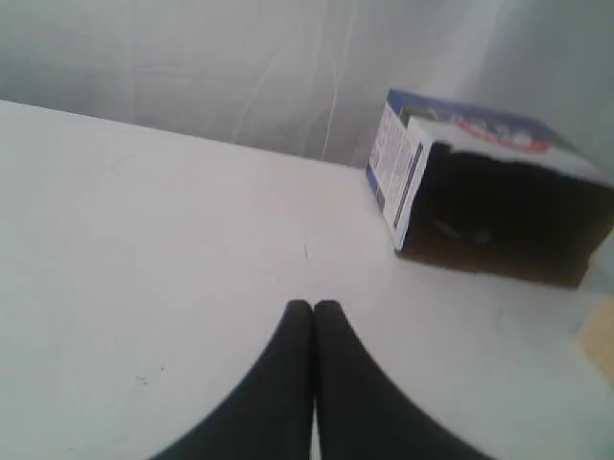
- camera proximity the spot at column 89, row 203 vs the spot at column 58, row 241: The spot at column 58, row 241.
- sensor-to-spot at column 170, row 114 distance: 711 mm.
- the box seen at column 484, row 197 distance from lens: 495 mm.
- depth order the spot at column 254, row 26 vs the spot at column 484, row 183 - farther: The spot at column 254, row 26.
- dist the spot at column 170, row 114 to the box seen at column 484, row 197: 464 mm.
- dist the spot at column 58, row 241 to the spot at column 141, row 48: 350 mm.
